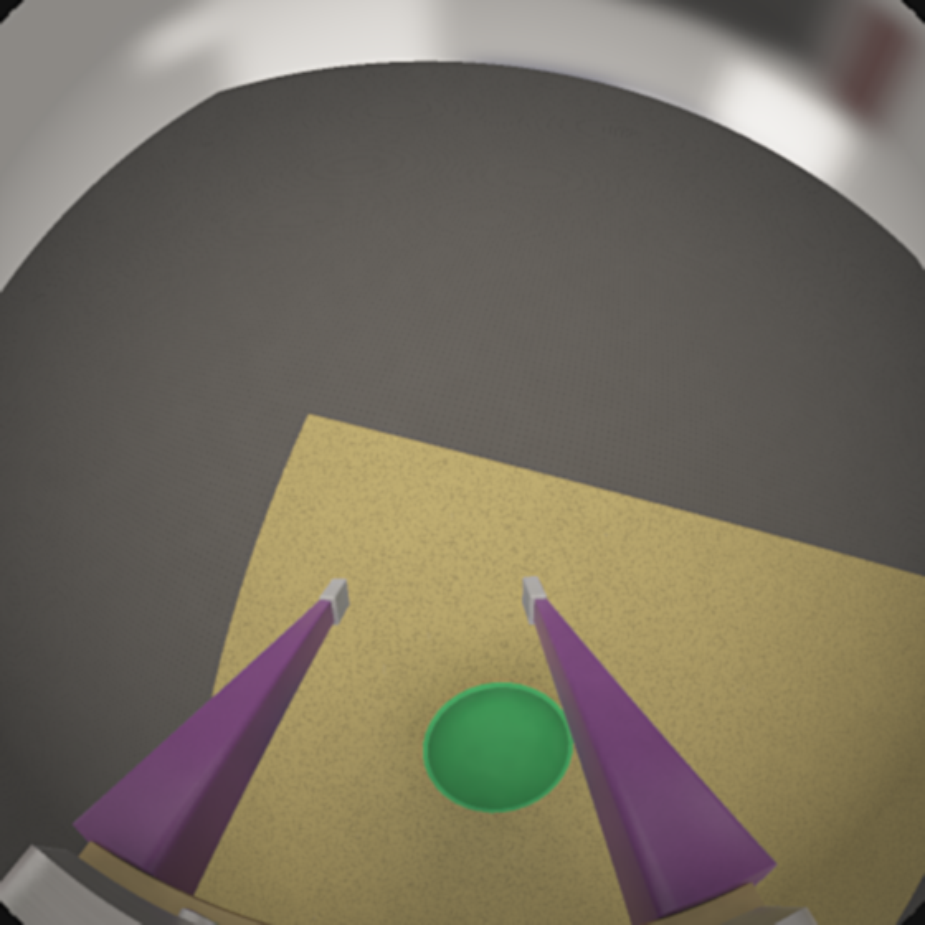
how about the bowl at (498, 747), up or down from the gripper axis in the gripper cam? down
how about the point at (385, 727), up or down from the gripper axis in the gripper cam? down
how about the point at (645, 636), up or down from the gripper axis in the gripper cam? down
